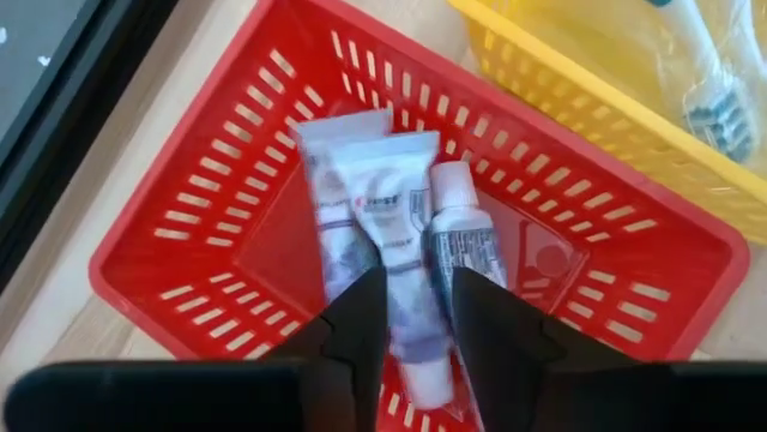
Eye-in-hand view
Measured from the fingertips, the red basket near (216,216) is 3.4 inches away.
